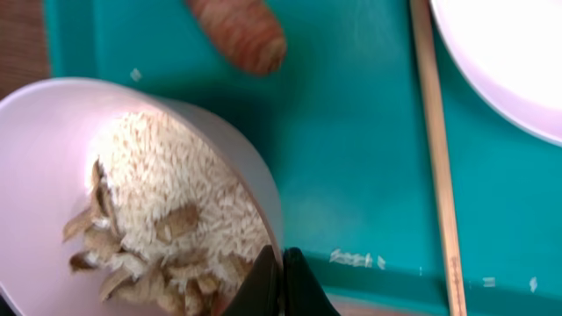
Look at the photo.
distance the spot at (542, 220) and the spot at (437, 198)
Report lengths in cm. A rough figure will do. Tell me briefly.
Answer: distance from the spot at (542, 220) to the spot at (437, 198) is roughly 6cm
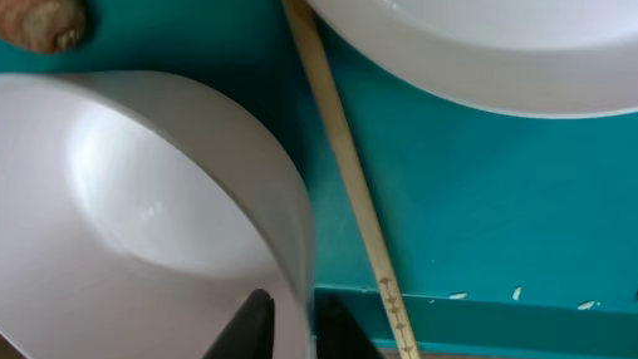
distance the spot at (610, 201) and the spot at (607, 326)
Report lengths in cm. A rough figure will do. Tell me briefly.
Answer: distance from the spot at (610, 201) to the spot at (607, 326) is roughly 6cm
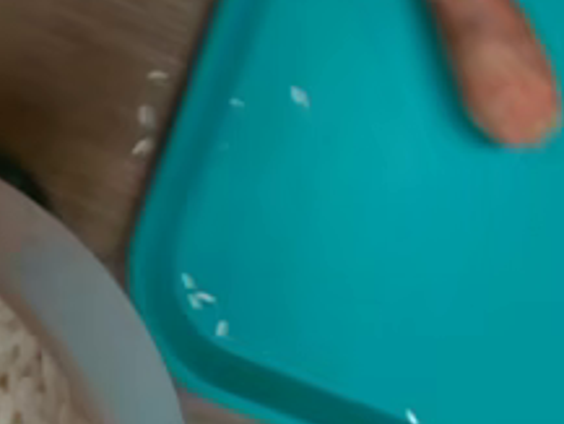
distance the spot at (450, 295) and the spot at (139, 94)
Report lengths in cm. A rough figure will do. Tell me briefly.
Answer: distance from the spot at (450, 295) to the spot at (139, 94) is roughly 13cm
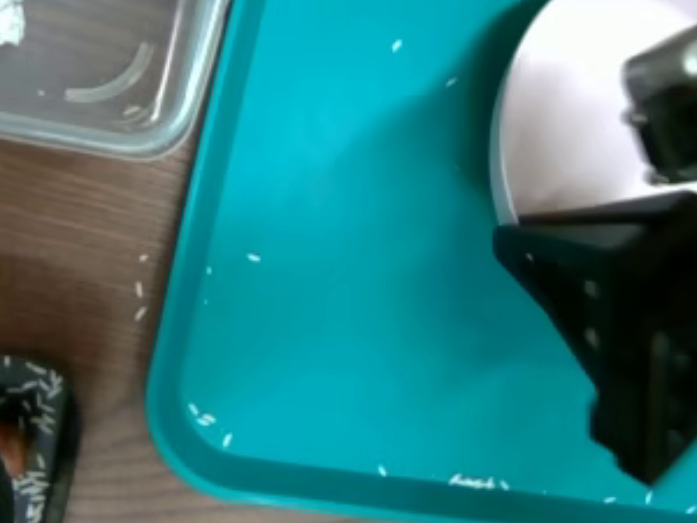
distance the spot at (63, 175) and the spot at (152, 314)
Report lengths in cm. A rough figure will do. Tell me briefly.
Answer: distance from the spot at (63, 175) to the spot at (152, 314) is roughly 7cm
